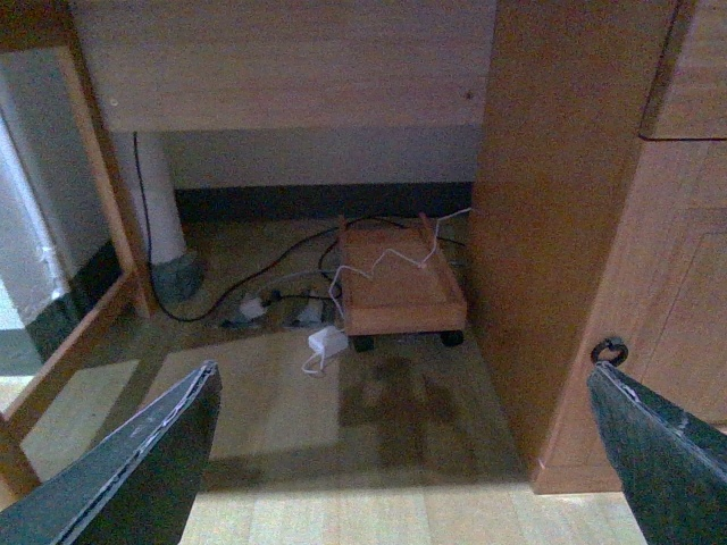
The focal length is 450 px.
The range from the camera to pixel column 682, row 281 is 47.9 centimetres.
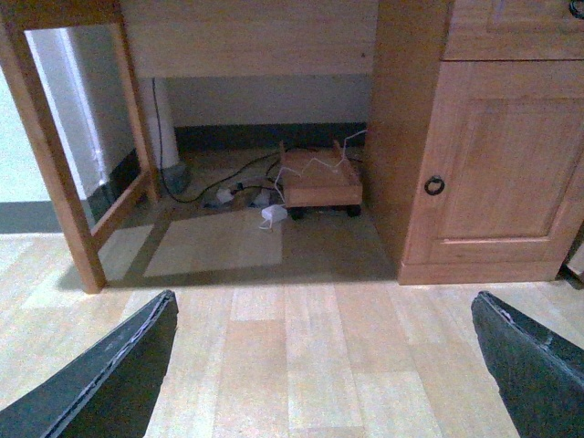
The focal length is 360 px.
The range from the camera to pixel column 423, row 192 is 80.6 centimetres.
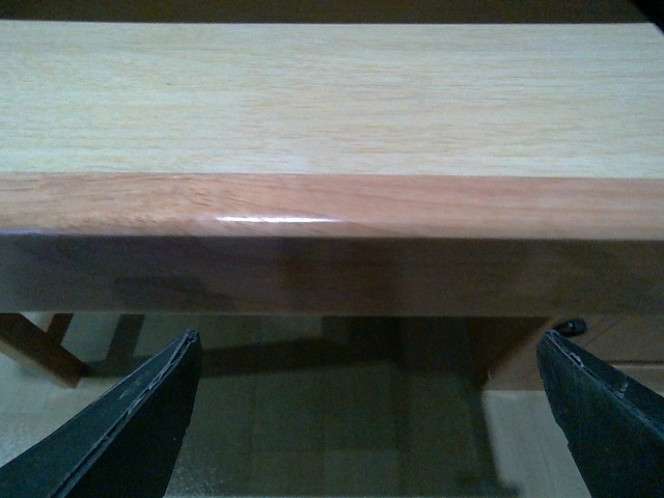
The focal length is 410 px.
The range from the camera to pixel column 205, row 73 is 18.2 centimetres.
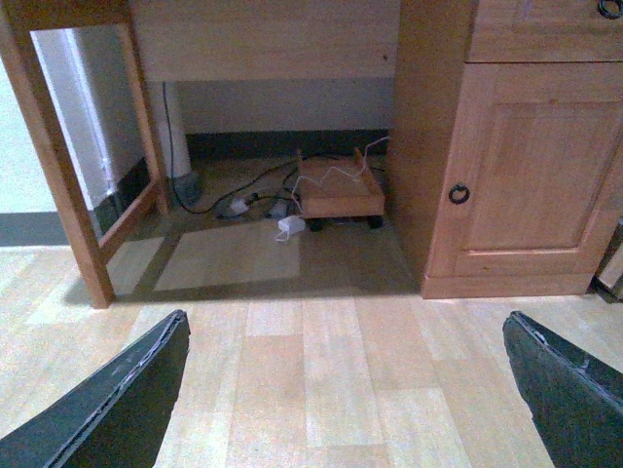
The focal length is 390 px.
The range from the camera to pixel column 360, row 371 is 76.0 centimetres.
